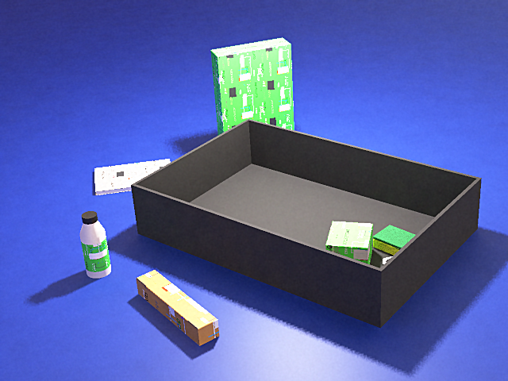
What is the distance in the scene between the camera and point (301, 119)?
2.297 metres

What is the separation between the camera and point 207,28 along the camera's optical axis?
10.150ft

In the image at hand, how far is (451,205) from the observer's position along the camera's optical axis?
5.221 feet

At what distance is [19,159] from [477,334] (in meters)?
1.281

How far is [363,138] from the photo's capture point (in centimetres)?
216.4

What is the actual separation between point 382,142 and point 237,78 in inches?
16.92

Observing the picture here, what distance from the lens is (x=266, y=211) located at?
6.072 ft

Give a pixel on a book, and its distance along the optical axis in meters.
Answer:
(124,175), 2.030 meters

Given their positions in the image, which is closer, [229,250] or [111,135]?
[229,250]

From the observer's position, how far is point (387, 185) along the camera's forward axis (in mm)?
1830

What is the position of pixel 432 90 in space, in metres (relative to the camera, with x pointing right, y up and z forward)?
(0.519, 0.293, 2.430)

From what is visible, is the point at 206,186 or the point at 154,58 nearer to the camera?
the point at 206,186

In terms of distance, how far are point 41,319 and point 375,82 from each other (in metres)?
1.346

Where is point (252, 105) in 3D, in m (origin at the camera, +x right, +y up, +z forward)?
(-0.003, 0.206, 2.010)

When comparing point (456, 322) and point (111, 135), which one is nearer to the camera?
point (456, 322)

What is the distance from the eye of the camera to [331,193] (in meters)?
1.907

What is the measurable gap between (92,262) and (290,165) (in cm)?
56.9

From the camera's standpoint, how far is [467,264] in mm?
1626
